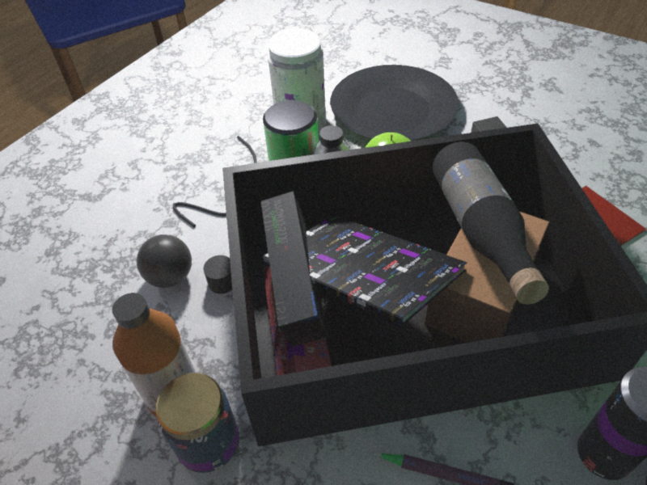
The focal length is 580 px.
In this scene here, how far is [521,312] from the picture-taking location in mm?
686

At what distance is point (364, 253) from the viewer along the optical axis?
0.641 meters

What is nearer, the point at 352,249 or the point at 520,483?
the point at 520,483

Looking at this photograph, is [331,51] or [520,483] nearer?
[520,483]

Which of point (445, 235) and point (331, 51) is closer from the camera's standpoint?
point (445, 235)

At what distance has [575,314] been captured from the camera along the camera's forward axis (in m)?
0.681

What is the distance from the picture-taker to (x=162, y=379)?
0.557 m

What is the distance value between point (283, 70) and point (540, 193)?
0.390m

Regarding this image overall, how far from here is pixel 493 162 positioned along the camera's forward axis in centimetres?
75.6

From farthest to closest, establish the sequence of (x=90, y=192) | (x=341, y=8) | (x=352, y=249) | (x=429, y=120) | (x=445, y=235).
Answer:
1. (x=341, y=8)
2. (x=429, y=120)
3. (x=90, y=192)
4. (x=445, y=235)
5. (x=352, y=249)

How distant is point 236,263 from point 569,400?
1.253ft

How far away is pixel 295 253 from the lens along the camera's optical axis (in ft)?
2.036

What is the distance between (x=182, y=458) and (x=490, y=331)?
0.342 meters

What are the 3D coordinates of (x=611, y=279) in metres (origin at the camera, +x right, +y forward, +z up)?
(0.300, 0.602, -0.038)

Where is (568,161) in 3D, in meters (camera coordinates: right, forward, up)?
(0.365, 0.860, 0.121)

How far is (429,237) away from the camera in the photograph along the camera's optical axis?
76.9 cm

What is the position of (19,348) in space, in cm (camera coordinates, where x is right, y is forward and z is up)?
(-36.0, 68.3, -12.6)

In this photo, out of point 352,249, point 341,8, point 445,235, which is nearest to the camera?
point 352,249

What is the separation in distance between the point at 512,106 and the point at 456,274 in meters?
0.460

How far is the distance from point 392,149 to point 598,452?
0.392 meters

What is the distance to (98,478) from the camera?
0.580 m

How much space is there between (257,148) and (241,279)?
37.0 cm

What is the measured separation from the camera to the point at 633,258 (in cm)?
73.7
